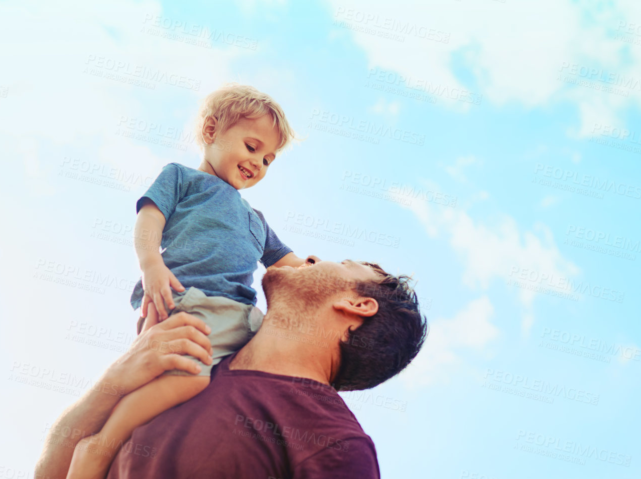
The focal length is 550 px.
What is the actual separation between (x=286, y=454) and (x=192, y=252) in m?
1.19

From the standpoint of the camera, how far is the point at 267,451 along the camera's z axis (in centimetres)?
238

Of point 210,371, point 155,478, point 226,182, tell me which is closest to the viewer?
point 155,478

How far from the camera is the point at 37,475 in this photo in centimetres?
256

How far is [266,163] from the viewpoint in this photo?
365 centimetres

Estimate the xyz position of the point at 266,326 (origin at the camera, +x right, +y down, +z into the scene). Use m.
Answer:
(-0.28, 0.46, 2.92)

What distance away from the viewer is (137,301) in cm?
304

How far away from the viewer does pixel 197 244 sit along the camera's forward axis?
9.94 ft

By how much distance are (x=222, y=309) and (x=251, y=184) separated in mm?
1037

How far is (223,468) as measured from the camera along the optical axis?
2.30 metres

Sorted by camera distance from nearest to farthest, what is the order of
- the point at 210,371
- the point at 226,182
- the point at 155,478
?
the point at 155,478
the point at 210,371
the point at 226,182

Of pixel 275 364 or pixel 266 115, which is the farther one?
pixel 266 115

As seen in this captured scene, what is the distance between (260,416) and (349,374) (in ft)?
2.37

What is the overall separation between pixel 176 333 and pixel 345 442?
0.93 meters

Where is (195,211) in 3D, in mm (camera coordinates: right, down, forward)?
(-711, -156, 3142)

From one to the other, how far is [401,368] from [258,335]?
918 mm

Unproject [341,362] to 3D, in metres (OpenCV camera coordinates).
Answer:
(0.11, 0.68, 3.03)

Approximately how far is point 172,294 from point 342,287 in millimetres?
943

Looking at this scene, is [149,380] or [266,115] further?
[266,115]

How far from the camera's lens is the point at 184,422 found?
2461 mm

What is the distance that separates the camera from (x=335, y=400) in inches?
106

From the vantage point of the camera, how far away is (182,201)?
128 inches
